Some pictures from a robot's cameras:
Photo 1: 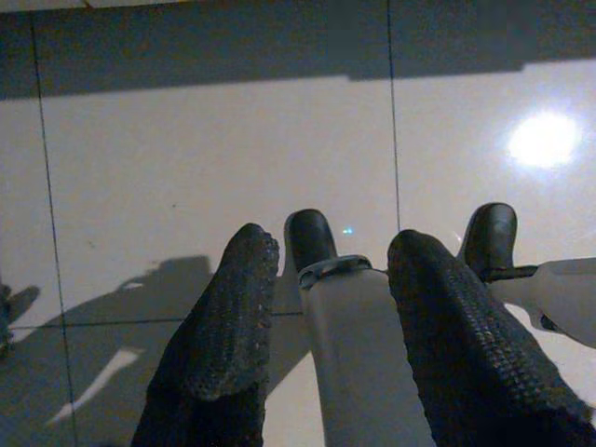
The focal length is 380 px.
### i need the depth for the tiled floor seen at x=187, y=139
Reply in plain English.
That's 23.5 inches.

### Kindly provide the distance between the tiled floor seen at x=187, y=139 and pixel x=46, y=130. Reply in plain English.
Around 9.1 inches.

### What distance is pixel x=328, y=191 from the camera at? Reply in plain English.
Roughly 23.7 inches.

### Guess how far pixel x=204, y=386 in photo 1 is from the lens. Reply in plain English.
Close to 2.3 inches.

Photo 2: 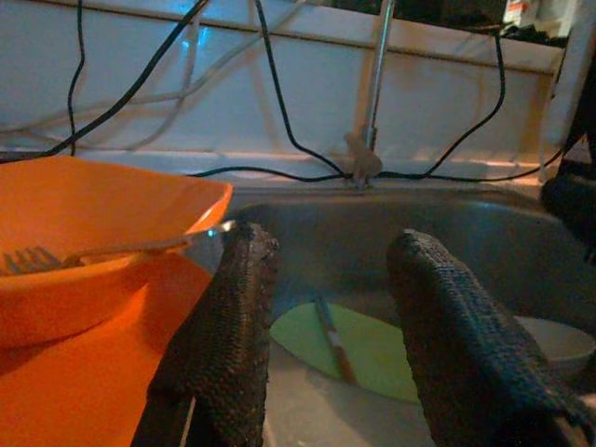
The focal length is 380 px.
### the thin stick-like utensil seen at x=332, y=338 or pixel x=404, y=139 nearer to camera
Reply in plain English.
Should be the thin stick-like utensil seen at x=332, y=338.

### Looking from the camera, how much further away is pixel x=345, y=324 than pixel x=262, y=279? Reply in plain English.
About 16.3 inches further away.

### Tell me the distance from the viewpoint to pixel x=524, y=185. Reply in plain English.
About 25.5 inches from the camera.

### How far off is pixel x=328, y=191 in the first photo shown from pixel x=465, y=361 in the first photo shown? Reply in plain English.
approx 21.5 inches

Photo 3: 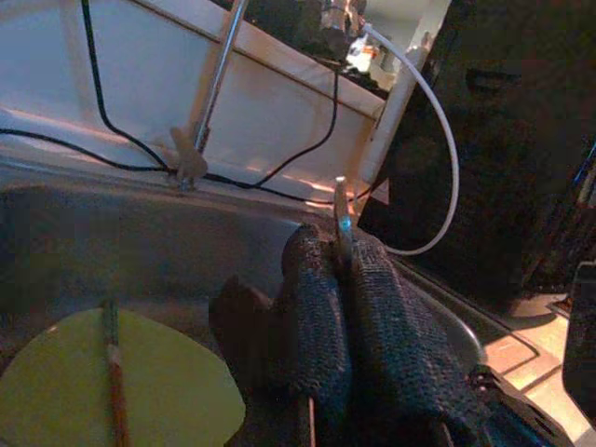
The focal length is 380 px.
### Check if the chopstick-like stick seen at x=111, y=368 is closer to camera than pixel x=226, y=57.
Yep.

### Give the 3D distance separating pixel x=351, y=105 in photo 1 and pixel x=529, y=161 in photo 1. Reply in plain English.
Somewhere around 11.7 inches.

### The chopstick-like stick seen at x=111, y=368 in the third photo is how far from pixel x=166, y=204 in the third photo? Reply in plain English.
Close to 7.5 inches.

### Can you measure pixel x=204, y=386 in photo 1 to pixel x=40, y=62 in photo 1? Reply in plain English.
Around 28.5 inches, point to point.

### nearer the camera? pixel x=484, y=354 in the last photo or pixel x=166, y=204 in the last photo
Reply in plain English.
Pixel x=484, y=354 in the last photo, by the look of it.

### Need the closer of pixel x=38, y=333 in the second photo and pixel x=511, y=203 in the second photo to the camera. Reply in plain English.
That would be pixel x=38, y=333 in the second photo.

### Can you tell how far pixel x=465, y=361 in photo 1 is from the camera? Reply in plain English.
It's about 2.5 inches away.

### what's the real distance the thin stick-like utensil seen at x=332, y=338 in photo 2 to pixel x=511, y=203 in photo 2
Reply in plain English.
About 13.1 inches apart.

